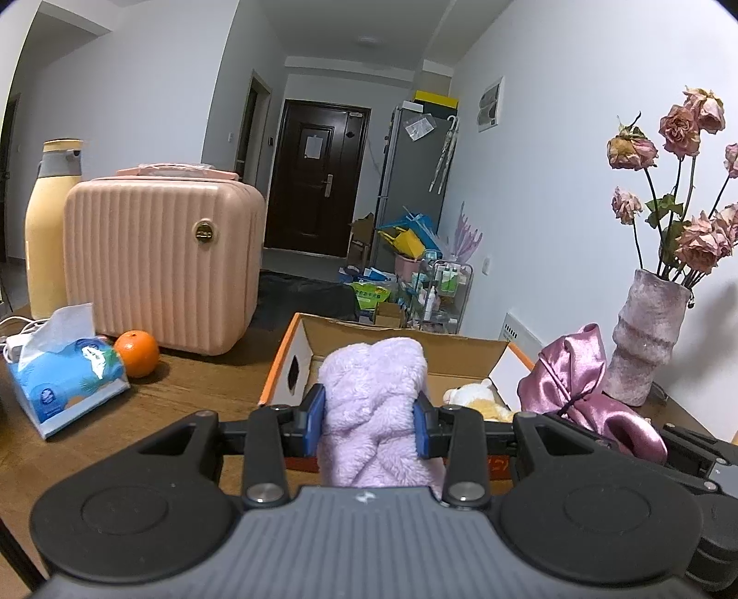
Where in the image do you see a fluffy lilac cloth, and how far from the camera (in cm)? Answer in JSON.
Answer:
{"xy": [376, 410], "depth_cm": 12.8}

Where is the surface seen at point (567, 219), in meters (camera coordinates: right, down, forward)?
(0.740, -0.328, 1.094)

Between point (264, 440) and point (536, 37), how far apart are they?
206.5 cm

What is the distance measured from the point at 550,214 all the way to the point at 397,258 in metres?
1.66

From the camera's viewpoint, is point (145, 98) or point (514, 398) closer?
point (514, 398)

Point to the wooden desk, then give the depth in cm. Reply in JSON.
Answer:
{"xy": [199, 383], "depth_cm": 38.3}

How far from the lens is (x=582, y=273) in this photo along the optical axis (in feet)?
3.26

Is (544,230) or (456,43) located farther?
(456,43)

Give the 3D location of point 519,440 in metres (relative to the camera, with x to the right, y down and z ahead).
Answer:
(0.044, 0.038, 0.087)

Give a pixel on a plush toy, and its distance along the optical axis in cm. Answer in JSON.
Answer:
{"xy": [475, 396], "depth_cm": 36.7}

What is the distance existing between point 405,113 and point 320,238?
2430 millimetres

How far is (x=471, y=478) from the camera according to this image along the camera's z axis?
65mm

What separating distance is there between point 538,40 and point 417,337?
70.72 inches

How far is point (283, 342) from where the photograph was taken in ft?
1.25

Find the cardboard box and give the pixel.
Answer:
(295,350)

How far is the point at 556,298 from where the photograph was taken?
1.14 metres

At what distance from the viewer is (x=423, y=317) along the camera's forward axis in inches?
82.42

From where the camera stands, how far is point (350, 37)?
2883mm

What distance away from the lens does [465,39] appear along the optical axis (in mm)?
2245

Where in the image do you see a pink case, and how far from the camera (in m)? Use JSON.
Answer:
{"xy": [162, 263], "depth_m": 0.377}

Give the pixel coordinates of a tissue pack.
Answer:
[65, 373]

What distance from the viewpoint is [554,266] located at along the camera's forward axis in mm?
1171

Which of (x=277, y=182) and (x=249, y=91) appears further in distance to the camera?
(x=277, y=182)
